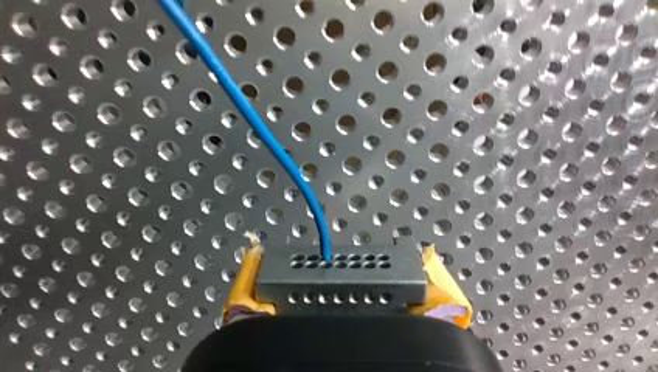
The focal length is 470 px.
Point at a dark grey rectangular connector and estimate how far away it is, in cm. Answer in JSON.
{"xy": [371, 282], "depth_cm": 11.2}
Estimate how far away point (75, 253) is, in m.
0.230
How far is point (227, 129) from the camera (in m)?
0.206
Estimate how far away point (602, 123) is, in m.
0.211
